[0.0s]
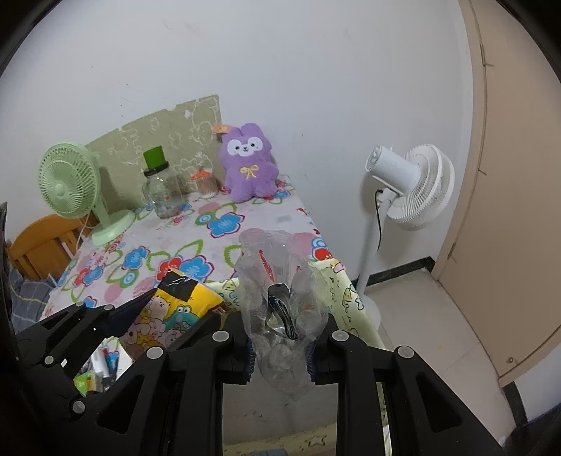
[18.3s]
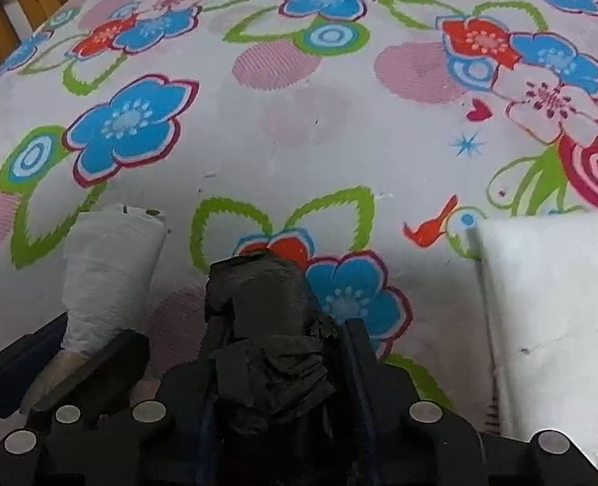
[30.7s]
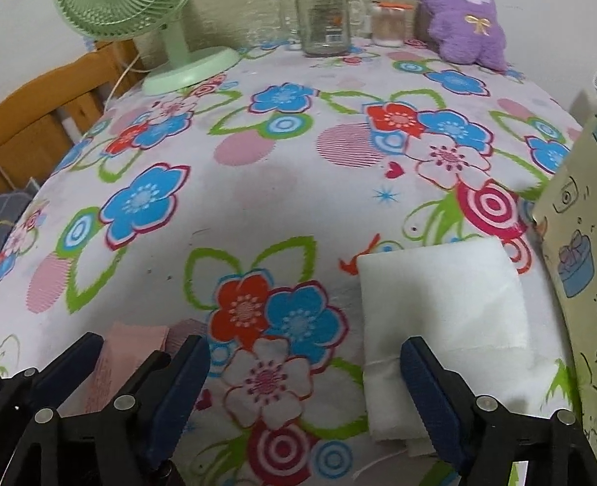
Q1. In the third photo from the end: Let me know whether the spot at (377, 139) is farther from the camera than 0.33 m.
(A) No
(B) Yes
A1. (B)

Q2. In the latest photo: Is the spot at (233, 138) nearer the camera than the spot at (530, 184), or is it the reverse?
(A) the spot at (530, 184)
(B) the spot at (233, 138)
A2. (A)

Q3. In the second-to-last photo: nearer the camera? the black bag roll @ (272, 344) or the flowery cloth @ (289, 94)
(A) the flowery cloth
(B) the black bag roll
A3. (B)

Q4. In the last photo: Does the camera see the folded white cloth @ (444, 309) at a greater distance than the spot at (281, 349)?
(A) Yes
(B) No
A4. (B)

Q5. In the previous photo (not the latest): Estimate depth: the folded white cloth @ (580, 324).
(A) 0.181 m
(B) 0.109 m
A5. (B)

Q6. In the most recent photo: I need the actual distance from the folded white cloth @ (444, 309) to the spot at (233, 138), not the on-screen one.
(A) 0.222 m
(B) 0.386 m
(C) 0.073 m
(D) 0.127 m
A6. (A)

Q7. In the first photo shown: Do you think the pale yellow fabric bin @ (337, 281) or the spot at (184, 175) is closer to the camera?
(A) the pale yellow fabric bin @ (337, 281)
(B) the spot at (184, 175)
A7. (A)

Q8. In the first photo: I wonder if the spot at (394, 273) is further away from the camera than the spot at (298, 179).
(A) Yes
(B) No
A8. (A)

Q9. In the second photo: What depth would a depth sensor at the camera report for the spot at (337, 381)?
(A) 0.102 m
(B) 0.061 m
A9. (A)

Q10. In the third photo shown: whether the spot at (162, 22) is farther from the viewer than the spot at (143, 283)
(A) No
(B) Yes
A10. (B)

